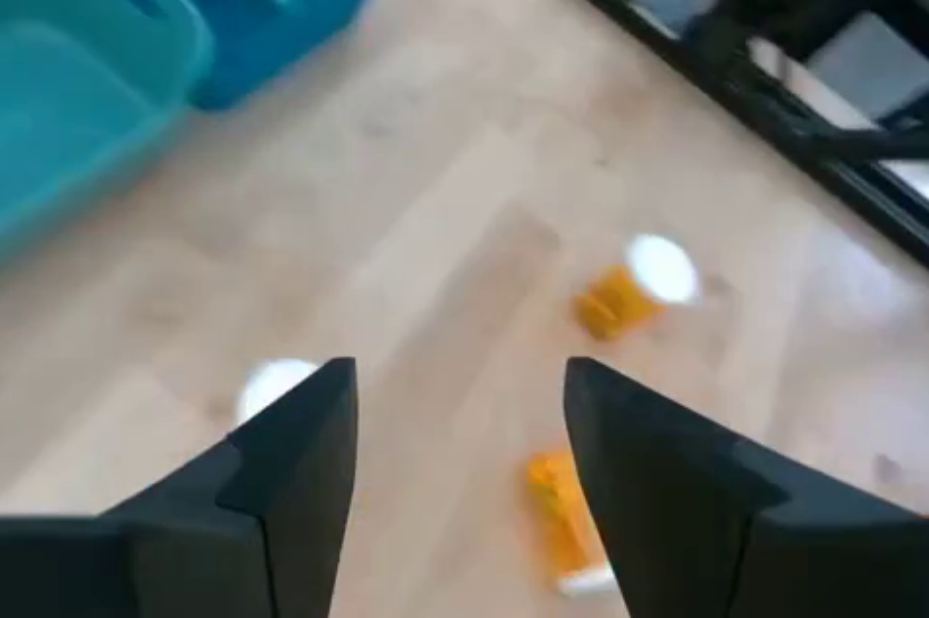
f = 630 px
Straight-line range from the fingertips to the white cap at (660, 264): 12 in.
